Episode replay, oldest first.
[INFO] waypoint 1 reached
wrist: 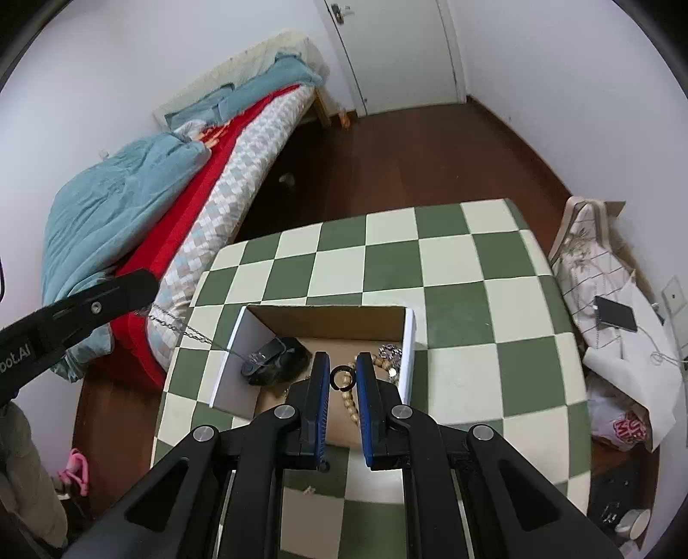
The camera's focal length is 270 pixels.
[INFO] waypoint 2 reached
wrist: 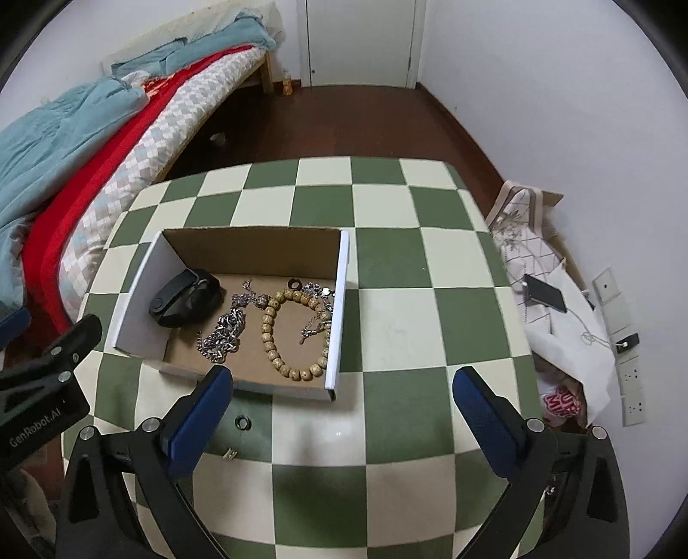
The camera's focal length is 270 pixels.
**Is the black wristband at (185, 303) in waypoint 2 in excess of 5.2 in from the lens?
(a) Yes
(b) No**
a

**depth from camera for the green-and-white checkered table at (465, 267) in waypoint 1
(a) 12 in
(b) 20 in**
a

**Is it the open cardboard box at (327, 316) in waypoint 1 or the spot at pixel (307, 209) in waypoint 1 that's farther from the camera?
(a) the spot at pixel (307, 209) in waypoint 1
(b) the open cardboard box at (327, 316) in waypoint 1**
a

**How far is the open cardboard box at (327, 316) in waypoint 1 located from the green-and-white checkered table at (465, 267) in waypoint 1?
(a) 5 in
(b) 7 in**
b

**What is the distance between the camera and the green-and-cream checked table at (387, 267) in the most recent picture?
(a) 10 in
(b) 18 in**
a

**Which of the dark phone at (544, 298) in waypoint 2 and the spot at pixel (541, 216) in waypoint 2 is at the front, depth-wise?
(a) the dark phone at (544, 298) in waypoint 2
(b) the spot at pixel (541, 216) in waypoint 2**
a

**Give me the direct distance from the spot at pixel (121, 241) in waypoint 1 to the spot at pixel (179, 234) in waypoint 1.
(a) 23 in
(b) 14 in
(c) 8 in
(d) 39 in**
c

